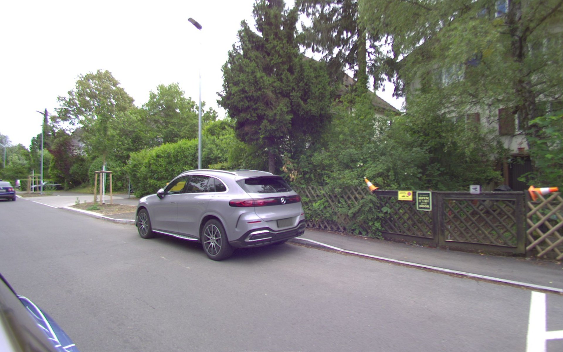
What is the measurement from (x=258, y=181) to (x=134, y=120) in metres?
31.3

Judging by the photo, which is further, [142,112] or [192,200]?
[142,112]

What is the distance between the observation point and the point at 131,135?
3067 cm

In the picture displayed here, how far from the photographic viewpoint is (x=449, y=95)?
685 centimetres

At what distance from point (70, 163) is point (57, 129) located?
4512mm

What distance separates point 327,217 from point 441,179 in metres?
4.54

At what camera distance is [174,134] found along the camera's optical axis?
32.1 meters

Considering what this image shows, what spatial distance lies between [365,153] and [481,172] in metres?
6.88

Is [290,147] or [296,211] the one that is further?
[290,147]

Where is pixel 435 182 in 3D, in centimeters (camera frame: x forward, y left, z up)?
(983, -532, -24)

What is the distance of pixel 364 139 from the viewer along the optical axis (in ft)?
26.8

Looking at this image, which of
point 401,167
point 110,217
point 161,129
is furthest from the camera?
point 161,129

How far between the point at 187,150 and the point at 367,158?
1185 centimetres

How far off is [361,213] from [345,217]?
0.50 m

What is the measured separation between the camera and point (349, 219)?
7176 mm

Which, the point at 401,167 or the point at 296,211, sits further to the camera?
the point at 401,167

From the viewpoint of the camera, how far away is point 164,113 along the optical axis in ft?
111

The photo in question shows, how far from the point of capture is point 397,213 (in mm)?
6548

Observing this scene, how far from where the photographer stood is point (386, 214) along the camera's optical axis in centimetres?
666

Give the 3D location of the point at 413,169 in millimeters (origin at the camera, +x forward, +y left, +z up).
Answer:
(7651, -3570, 142)

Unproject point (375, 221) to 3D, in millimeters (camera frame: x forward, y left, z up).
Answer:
(6786, -2278, -1057)

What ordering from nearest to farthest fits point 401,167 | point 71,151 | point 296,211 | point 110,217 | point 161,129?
1. point 296,211
2. point 401,167
3. point 110,217
4. point 161,129
5. point 71,151

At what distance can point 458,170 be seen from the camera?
382 inches
